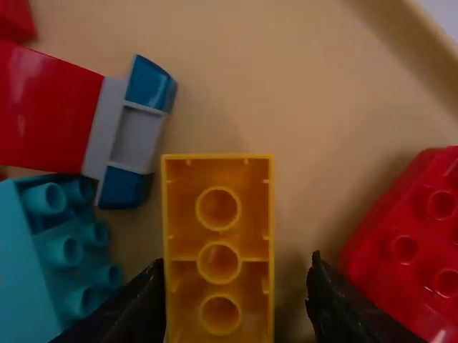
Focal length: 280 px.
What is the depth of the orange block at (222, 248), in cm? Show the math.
Physical size ≈ 3.1 cm
Opposite edges: (164, 248), (273, 248)
Apparent size = 273 - 164 = 109 px
Depth = focal length × physical size / apparent size = 280 × 3.1 / 109 = 8.0 cm
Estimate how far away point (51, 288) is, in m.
0.073
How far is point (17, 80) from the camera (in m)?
0.073
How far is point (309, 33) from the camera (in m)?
0.097
